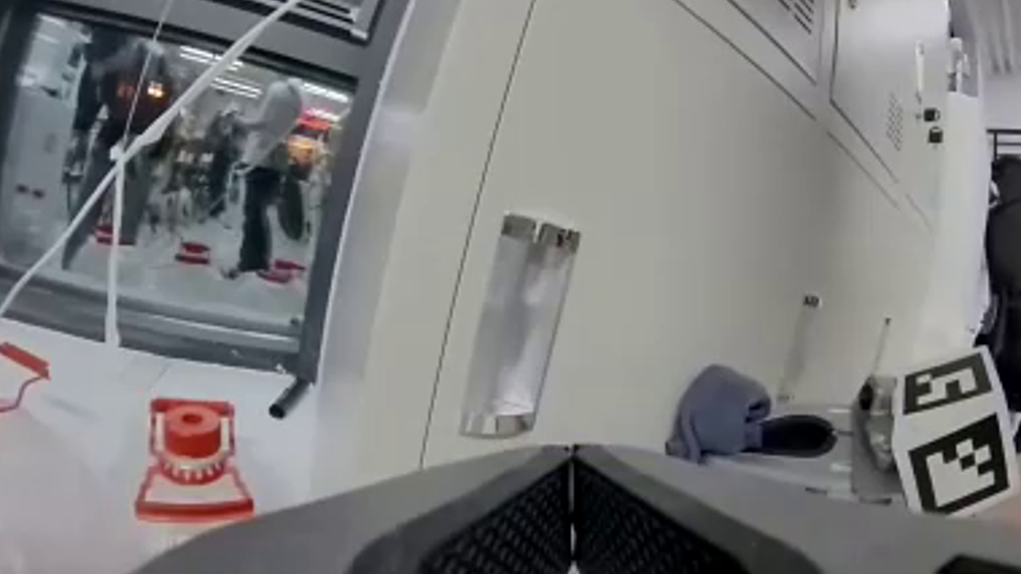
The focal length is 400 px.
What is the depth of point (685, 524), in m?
0.062
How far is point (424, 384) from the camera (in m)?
0.163
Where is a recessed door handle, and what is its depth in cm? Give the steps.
Location: (513, 332)
Opposite edges: (490, 436), (543, 221)
Size in pixels = √((543 − 490)² + (436 − 221)²) = 221 px
Real size ≈ 10.7 cm
Depth = focal length × real size ÷ size in pixels = 400 × 10.7 ÷ 221 = 19.4 cm
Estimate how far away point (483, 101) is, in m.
0.163
